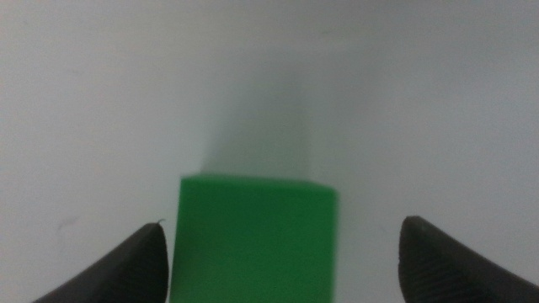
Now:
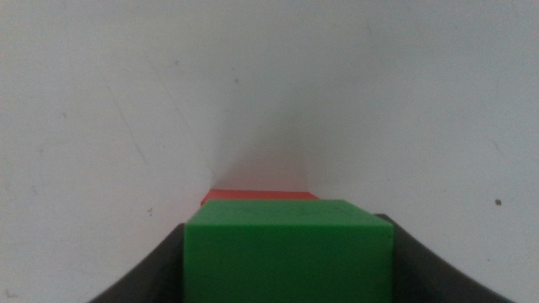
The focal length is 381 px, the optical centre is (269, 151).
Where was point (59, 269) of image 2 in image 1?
out of view
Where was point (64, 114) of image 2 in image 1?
out of view
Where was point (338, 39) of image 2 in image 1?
out of view
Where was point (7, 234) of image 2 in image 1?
out of view
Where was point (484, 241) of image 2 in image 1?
out of view
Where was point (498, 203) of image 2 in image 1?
out of view
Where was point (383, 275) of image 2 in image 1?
on the gripper
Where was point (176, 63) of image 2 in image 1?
out of view
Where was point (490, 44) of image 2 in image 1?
out of view
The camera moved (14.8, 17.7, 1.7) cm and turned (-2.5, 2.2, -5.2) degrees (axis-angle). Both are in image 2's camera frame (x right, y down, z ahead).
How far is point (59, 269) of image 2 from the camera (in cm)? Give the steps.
In image 1: out of view, so can't triangulate
Estimated depth: about 17.5 cm
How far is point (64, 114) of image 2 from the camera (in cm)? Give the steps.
In image 1: out of view, so can't triangulate
Estimated depth: about 17.5 cm
